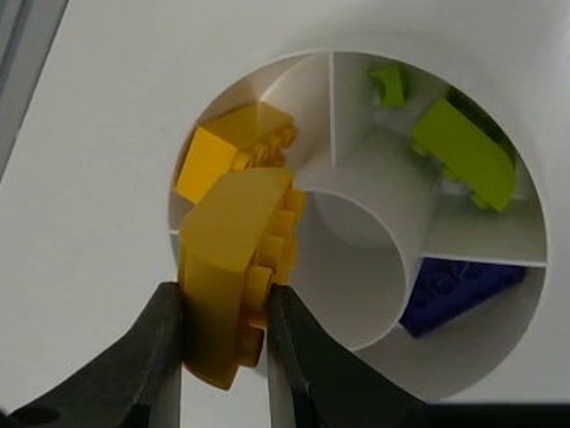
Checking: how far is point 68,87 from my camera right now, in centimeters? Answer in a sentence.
Relative to the camera, point 68,87 sits at a depth of 36.8 cm.
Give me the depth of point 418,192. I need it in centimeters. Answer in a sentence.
The depth of point 418,192 is 24.6 cm.
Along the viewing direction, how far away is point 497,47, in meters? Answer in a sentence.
Point 497,47 has a depth from the camera of 0.282 m.
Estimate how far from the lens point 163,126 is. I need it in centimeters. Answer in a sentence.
In this image, the depth of point 163,126 is roughly 35.4 cm.
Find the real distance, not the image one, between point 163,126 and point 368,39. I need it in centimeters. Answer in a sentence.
The straight-line distance between point 163,126 and point 368,39 is 13.2 cm.
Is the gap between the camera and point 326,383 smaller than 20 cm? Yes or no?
yes
